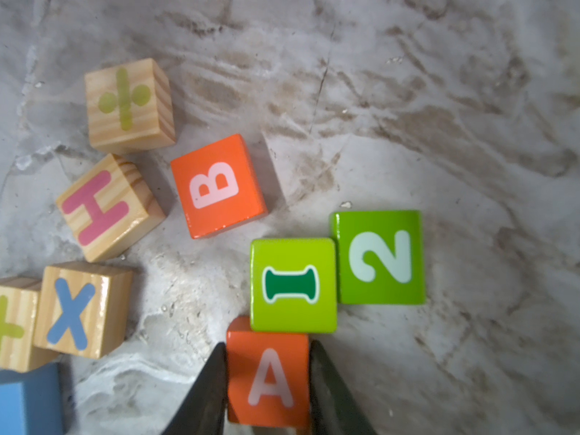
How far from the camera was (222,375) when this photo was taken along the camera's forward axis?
79 mm

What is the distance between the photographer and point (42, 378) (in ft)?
0.306

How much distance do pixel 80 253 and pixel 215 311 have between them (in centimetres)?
6.8

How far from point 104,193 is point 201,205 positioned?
0.132 feet

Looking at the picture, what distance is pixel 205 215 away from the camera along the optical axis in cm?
8.8

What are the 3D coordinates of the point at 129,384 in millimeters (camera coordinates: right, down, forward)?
(-69, 67, 100)

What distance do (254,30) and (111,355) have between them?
14.7 centimetres

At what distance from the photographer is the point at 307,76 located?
0.342 ft

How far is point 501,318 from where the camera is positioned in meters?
0.099

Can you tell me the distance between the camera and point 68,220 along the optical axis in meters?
0.089

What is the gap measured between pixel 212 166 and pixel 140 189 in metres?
0.034

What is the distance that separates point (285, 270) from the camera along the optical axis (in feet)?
0.269

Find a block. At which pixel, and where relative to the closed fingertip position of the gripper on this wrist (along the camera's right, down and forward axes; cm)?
[267, 379], offset (0.0, 0.2, -1.1)

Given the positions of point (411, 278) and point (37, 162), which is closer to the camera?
point (411, 278)

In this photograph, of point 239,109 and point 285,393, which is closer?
point 285,393

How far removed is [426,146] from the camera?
0.335ft

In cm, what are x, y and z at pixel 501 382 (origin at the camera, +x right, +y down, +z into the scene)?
(7.7, 5.7, 9.8)
